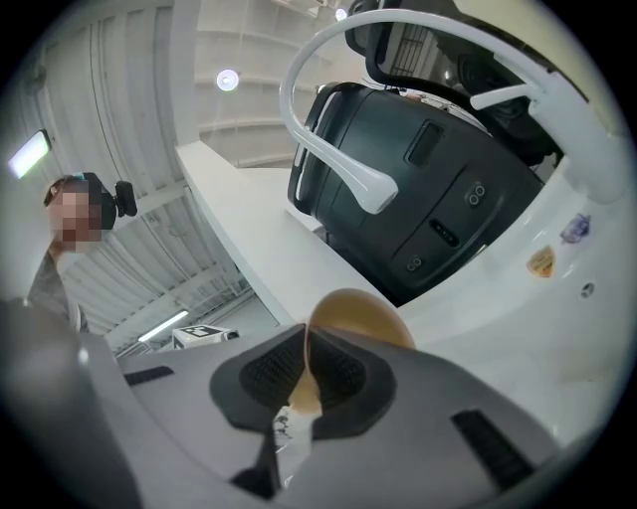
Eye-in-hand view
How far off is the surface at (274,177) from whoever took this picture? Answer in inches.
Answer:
96 inches
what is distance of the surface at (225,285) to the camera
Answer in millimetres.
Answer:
3294 millimetres
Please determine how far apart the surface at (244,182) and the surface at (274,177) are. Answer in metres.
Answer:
2.11 metres
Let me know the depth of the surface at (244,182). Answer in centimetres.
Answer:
63 centimetres
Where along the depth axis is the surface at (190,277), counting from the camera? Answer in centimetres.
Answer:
241 centimetres
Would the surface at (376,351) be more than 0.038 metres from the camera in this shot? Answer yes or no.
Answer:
yes
